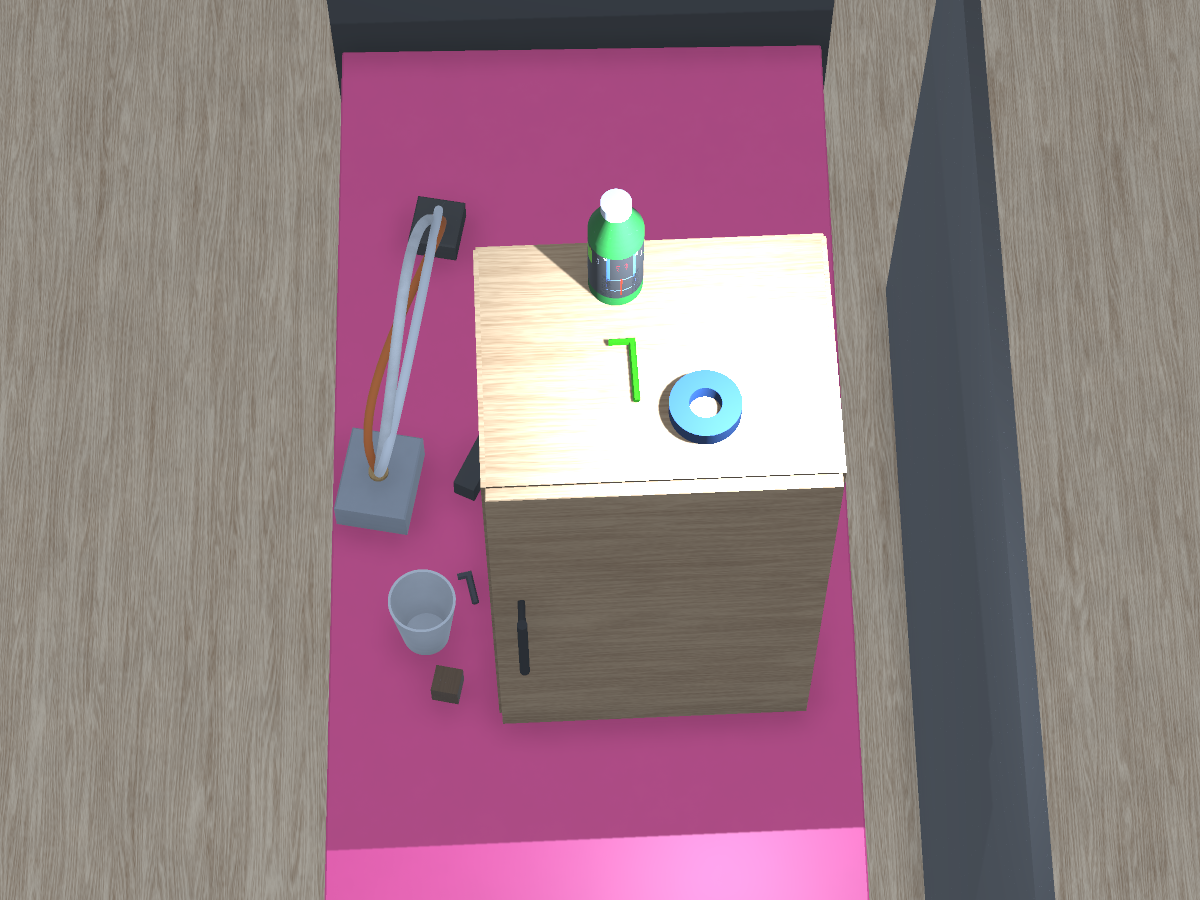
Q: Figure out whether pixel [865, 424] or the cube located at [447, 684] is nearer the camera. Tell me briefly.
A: The cube located at [447, 684], I think.
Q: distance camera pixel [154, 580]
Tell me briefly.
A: About 434 centimeters.
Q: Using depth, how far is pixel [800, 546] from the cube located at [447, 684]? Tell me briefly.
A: Close to 58 centimeters.
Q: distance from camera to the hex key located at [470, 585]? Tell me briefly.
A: Estimated at 358 centimeters.
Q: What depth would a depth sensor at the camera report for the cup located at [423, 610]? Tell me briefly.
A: The camera is 356 centimeters from the cup located at [423, 610].
